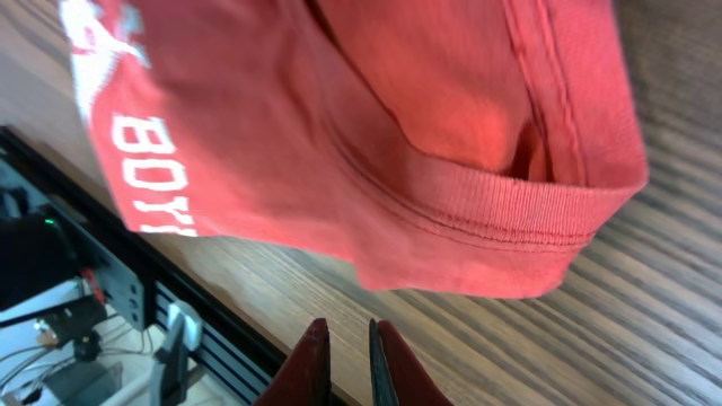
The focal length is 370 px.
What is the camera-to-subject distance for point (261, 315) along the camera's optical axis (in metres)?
0.249

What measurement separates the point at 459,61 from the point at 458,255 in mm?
57

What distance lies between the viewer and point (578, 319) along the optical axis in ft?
0.468

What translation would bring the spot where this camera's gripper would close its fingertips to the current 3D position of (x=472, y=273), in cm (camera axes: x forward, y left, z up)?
(2.2, -3.7, 1.2)

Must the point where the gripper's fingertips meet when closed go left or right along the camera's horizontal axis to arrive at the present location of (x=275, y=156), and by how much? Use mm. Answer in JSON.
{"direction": "left", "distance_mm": 31}

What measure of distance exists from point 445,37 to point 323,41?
37 millimetres

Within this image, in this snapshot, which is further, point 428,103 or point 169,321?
point 169,321

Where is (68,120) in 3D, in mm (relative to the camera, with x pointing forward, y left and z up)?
(284, 227, 64)

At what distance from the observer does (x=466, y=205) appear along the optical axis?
0.346ft

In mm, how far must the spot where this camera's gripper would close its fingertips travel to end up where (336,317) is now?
122

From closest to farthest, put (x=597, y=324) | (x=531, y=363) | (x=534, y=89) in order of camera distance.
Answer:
(x=534, y=89) → (x=597, y=324) → (x=531, y=363)

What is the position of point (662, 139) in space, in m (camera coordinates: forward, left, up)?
(0.110, -0.092, 0.019)

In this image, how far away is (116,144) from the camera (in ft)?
0.559

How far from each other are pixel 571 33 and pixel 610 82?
0.017 meters

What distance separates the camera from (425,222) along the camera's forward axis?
0.363 ft

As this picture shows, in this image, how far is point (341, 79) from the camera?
0.372 feet

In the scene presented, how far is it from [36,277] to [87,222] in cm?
4.9

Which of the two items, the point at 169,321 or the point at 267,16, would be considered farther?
the point at 169,321

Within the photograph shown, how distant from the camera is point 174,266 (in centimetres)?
28.1

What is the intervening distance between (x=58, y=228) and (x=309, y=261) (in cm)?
22.0

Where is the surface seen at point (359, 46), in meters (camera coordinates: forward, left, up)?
(0.111, -0.001, 0.047)

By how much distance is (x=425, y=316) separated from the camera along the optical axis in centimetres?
18.0

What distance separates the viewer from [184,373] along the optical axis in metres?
0.284

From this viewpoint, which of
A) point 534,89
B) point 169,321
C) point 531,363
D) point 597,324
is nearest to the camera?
point 534,89

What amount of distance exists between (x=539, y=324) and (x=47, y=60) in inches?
14.14

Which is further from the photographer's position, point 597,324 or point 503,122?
point 597,324

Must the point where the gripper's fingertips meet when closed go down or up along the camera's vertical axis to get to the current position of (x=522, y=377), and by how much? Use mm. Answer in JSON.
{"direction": "down", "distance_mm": 45}
